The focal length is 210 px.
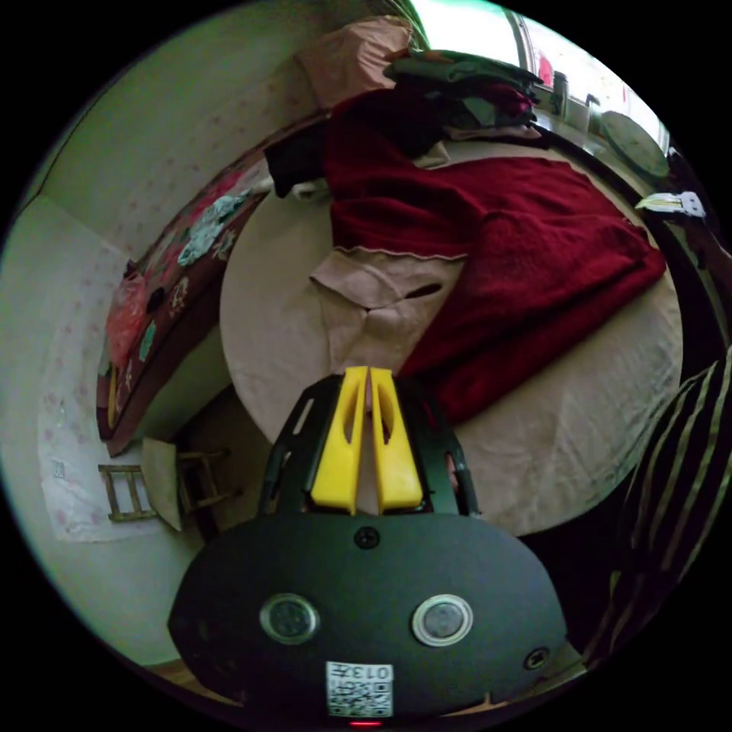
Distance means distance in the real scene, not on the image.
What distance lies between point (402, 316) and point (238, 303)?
0.299 metres

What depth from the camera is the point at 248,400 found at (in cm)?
27.4

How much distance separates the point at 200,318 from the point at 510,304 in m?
0.849

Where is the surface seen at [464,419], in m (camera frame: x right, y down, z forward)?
(0.088, 0.045, 0.183)

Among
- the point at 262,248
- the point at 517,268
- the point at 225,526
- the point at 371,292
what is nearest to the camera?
the point at 517,268

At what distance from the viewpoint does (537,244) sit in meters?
0.168

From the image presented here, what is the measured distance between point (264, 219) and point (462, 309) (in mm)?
496

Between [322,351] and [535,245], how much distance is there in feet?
0.923

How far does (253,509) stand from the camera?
1037mm

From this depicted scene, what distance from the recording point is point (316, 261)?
29.9 cm

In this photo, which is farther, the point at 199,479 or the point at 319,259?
the point at 199,479

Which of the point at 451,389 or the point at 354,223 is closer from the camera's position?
the point at 451,389

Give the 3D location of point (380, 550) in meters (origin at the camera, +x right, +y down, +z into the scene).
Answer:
(0.003, 0.045, 0.042)

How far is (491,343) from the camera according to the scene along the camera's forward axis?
0.587ft

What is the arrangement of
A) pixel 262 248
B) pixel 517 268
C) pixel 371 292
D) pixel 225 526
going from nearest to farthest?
1. pixel 517 268
2. pixel 371 292
3. pixel 262 248
4. pixel 225 526

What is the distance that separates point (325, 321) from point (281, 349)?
73 millimetres

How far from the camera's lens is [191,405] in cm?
100.5

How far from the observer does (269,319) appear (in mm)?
298

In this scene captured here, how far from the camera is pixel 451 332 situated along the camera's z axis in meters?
0.190

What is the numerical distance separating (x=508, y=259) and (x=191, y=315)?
851 millimetres

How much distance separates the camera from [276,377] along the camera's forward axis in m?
0.268

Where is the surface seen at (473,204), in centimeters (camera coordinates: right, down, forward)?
(14.9, -23.7, 22.8)
